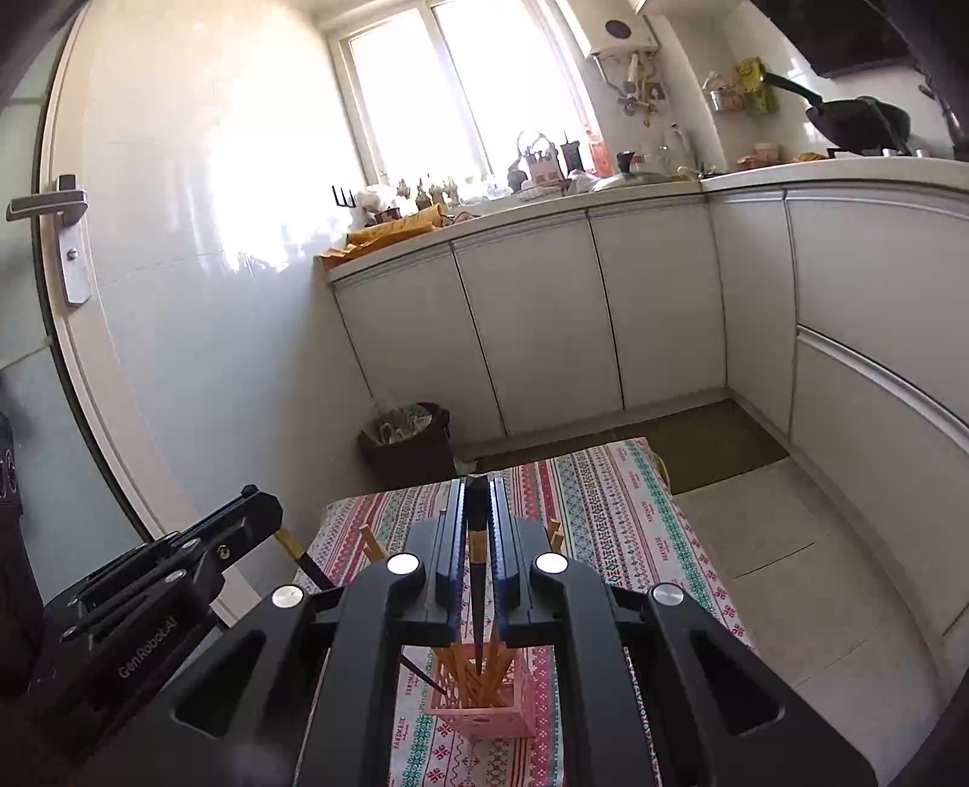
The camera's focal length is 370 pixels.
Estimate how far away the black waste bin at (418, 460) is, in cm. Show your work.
Physical size ≈ 25.8 cm
Opposite edges: (362, 452), (448, 438)
Apparent size = sqrt((448 - 362)^2 + (452 - 438)^2) = 87 px
Depth = focal length * physical size / apparent size = 370 * 25.8 / 87 = 109.7 cm
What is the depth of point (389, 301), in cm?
111.2
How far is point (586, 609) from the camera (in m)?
0.06
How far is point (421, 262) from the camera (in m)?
1.05
